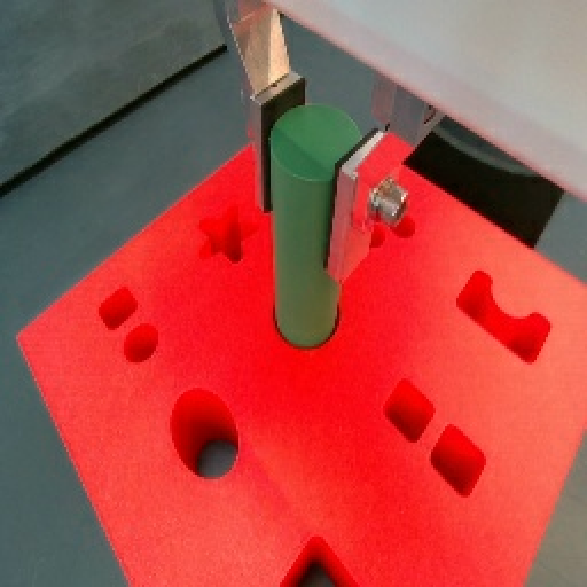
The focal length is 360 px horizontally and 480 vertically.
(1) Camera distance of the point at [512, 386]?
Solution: It's roughly 16.5 centimetres from the lens.
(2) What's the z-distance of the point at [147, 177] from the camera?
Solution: 32.8 centimetres.
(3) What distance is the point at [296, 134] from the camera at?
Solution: It's about 12.3 centimetres away.
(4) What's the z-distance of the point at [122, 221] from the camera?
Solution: 30.3 centimetres from the camera.
